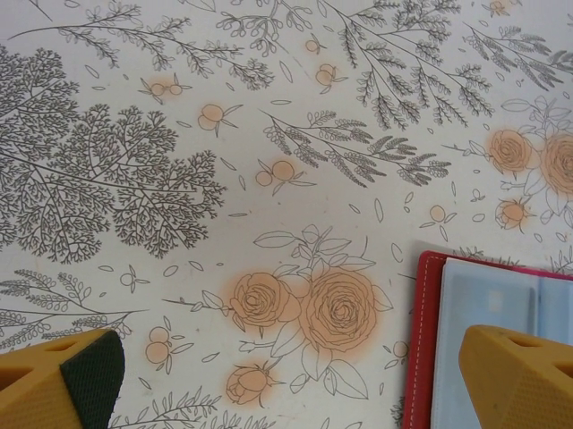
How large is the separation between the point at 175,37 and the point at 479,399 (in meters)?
0.204

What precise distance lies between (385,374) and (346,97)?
0.150 meters

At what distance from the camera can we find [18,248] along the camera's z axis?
0.525ft

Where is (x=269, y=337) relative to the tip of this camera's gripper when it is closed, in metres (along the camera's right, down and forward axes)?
(-0.008, 0.025, 0.079)

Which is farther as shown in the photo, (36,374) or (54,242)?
(54,242)

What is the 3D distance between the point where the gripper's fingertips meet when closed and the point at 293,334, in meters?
0.084

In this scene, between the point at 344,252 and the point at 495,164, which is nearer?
the point at 344,252

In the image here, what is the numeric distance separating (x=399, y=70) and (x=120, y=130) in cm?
16.0

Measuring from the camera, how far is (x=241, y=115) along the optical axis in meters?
0.187

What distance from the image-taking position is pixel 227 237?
0.578 feet

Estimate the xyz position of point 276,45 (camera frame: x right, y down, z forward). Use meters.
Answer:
(-0.004, -0.096, 0.197)

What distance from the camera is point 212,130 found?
18.4 cm

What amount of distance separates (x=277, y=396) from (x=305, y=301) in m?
0.047

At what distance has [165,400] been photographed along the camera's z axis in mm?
160

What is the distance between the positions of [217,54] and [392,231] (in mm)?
136

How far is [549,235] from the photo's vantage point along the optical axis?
0.678 feet

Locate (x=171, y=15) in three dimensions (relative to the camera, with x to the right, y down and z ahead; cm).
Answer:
(-6.0, -10.8, 19.0)

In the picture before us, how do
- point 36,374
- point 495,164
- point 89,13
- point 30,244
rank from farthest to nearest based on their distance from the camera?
point 495,164, point 89,13, point 30,244, point 36,374

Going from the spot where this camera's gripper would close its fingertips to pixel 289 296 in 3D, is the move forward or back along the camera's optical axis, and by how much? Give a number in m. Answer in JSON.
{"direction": "forward", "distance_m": 0.083}

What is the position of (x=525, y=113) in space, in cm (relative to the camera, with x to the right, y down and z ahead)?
(15.2, -6.3, 21.8)

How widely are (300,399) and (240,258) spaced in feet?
0.244

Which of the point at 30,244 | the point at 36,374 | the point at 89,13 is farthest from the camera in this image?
the point at 89,13

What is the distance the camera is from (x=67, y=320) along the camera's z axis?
0.159m

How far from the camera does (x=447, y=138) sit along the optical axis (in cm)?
20.6

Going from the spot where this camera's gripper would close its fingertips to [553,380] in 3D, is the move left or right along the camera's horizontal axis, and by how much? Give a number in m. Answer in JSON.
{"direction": "right", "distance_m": 0.046}

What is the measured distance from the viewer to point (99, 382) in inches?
3.32

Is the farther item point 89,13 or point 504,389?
point 89,13
